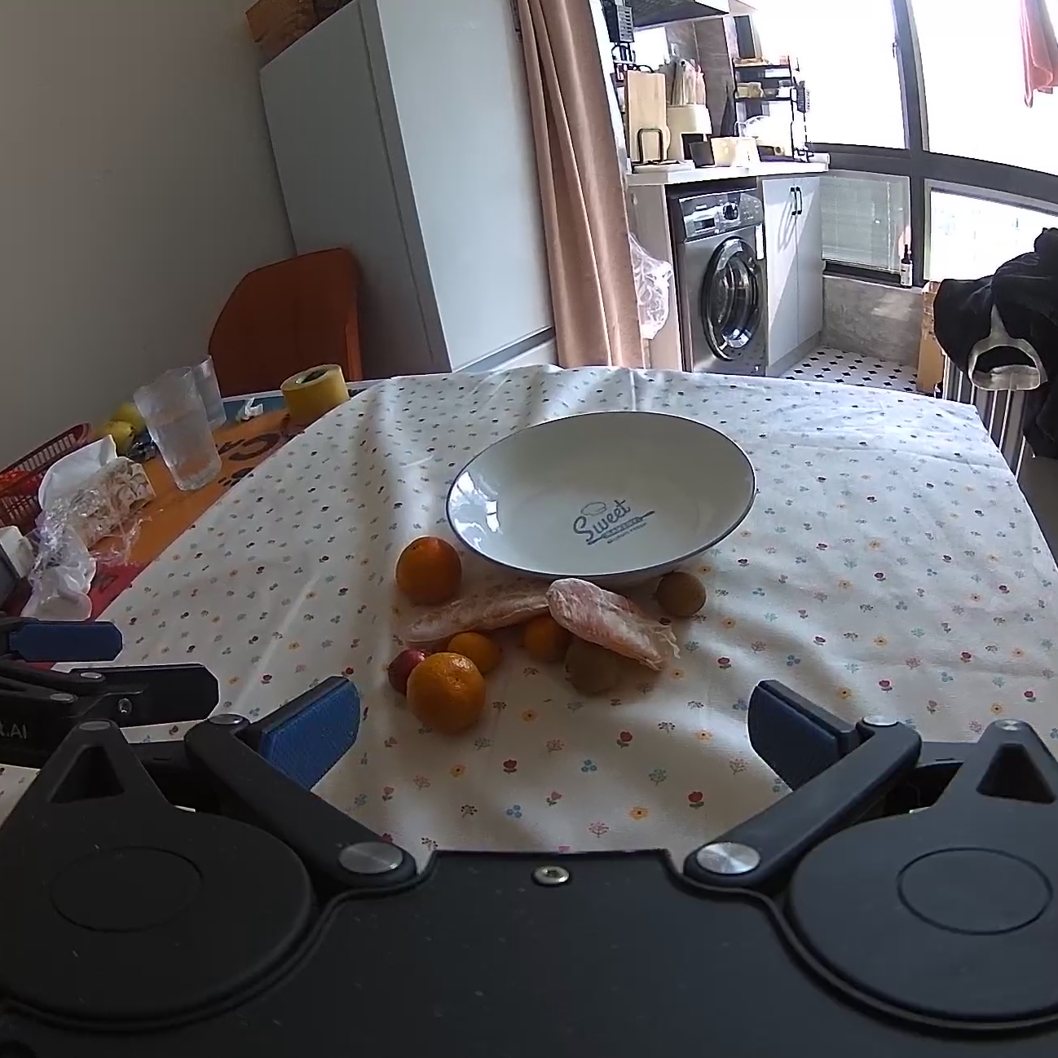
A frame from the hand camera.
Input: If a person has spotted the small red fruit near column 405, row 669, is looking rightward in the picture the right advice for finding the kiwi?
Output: Yes
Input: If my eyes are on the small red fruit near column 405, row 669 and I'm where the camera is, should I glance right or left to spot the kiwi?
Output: Right
